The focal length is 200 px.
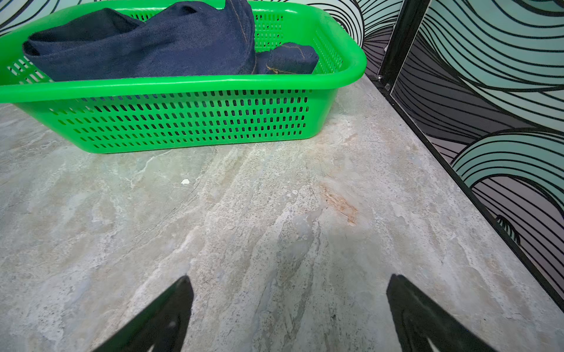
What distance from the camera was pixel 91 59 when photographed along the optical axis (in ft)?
0.659

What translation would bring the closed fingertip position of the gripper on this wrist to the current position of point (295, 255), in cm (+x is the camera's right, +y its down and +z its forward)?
(0.6, 1.8, 8.2)

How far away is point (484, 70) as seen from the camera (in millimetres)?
270

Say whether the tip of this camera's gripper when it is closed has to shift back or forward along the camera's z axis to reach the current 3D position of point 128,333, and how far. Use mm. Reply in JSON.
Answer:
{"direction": "back", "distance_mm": 29}

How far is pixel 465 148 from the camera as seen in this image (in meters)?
0.303

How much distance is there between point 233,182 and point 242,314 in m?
0.120

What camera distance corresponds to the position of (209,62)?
0.221m

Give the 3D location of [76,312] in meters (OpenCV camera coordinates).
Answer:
(-0.156, 0.095, 0.145)

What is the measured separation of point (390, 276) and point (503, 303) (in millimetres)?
88

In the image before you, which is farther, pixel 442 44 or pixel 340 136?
pixel 442 44

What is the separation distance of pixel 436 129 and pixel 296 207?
1.016 ft

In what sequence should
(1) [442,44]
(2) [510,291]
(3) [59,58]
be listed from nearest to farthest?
(2) [510,291]
(3) [59,58]
(1) [442,44]

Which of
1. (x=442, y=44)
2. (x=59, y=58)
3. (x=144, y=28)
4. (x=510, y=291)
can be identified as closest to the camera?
(x=510, y=291)

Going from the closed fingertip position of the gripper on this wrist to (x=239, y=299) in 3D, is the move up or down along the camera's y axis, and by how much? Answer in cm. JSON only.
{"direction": "down", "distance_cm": 4.2}

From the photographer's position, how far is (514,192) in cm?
24.7

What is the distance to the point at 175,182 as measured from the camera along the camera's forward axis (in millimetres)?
219

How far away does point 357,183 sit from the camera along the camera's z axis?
9.05 inches

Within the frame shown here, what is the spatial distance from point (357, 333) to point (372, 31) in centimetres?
46.5

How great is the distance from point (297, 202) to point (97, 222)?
0.193 m

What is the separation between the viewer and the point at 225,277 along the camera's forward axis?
163mm

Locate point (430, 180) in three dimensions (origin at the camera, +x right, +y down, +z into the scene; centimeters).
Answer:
(16.9, 0.8, 23.8)

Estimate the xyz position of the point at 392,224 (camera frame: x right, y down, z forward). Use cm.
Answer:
(10.4, 4.8, 19.9)

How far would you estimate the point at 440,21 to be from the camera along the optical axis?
325 mm

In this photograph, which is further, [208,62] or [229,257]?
[208,62]

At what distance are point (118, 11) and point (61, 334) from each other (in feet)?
1.100

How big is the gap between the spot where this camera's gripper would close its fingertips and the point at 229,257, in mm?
96

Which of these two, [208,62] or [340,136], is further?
[340,136]
